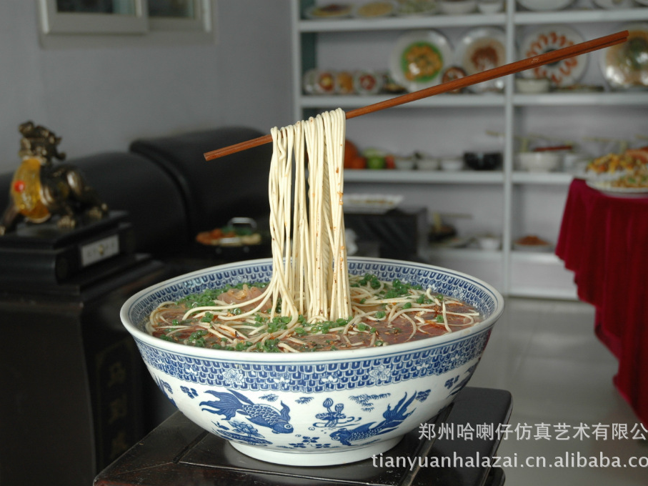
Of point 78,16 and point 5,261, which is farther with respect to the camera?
point 78,16

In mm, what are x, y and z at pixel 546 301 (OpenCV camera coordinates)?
(1283, 335, 4012)

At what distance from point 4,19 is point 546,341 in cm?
261

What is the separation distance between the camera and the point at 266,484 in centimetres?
80

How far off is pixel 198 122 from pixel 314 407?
112 inches

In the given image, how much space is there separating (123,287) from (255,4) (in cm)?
266

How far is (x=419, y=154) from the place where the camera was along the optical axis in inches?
170

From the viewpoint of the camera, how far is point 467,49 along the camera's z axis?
14.0 feet

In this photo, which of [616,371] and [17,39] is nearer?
[17,39]

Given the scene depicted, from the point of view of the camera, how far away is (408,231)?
11.9 ft

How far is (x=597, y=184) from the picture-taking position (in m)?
2.34

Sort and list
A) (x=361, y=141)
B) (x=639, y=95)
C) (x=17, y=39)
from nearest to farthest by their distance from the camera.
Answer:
(x=17, y=39) → (x=639, y=95) → (x=361, y=141)

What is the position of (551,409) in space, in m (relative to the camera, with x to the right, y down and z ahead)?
(0.83, 0.61, 2.56)

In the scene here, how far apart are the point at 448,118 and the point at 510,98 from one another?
0.59m

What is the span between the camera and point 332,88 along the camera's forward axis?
430 cm

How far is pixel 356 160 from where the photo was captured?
432cm

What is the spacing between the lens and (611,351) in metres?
2.75

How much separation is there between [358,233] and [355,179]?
704 millimetres

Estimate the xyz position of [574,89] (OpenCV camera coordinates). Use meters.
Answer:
(1.38, -0.84, 3.84)

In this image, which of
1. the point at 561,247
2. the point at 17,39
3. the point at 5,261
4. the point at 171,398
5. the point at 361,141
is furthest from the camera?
the point at 361,141

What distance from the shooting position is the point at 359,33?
4556mm

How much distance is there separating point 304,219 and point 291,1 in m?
3.78
